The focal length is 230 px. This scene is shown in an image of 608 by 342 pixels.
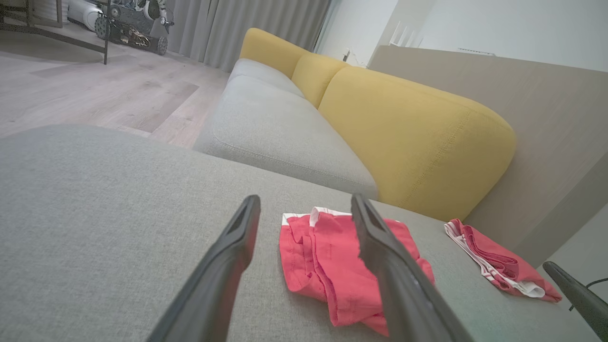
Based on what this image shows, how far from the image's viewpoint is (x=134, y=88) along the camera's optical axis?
1.477m

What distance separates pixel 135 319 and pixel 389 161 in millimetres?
780

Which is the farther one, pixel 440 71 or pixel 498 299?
pixel 440 71

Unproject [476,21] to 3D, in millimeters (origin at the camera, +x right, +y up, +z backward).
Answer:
(991, 921, -1273)

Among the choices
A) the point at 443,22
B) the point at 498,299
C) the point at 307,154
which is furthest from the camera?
the point at 443,22

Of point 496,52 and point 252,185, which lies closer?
point 252,185

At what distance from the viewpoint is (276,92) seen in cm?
120.9

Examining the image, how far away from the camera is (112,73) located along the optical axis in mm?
1551

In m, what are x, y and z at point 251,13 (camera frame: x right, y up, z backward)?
(-0.683, 2.224, -3.006)

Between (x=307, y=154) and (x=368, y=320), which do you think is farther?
(x=307, y=154)

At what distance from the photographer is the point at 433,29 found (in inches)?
62.04

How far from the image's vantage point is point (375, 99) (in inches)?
38.89

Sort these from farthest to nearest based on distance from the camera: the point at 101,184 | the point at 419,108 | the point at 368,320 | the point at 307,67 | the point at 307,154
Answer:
the point at 307,67
the point at 419,108
the point at 307,154
the point at 101,184
the point at 368,320

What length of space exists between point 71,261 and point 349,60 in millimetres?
2327

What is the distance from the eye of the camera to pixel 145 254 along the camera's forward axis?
0.672 feet

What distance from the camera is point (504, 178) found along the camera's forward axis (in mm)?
743

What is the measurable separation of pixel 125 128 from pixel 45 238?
1.096 meters

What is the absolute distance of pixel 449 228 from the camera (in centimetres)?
51.1

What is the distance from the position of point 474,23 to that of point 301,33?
2.504 m

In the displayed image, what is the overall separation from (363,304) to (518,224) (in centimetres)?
76.2

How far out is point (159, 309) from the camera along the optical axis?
174 mm

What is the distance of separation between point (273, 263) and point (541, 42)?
1.448 meters

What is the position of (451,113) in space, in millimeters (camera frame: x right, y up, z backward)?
(422, 195, -654)
